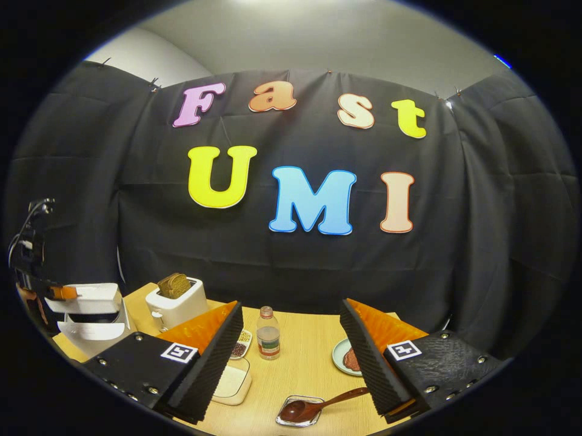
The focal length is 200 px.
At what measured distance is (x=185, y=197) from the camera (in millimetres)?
830

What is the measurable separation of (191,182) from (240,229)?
13.79 inches

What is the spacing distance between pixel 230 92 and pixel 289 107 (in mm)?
358

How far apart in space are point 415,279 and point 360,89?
4.031 ft

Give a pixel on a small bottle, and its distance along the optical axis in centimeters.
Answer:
(267, 336), 41.9 centimeters

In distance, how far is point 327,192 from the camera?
0.84 meters

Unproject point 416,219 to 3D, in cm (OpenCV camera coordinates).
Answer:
(61.7, 0.5, 81.4)

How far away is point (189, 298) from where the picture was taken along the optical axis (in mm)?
521

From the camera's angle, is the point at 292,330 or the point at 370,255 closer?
the point at 292,330

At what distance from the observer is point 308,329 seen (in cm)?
60.0

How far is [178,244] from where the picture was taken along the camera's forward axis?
84.4 centimetres

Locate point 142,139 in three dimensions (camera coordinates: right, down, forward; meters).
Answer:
(-0.801, -0.486, 0.735)

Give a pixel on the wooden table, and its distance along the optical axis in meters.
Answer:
[301,363], 0.420 meters

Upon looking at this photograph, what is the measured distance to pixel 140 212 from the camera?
2.561ft

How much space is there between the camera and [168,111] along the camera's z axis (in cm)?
76.0

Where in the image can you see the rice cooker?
(89, 315)

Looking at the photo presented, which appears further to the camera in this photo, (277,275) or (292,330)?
(277,275)

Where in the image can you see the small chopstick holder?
(284, 418)

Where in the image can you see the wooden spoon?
(326, 402)

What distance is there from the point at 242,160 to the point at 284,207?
318mm

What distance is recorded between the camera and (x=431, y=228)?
2.639ft
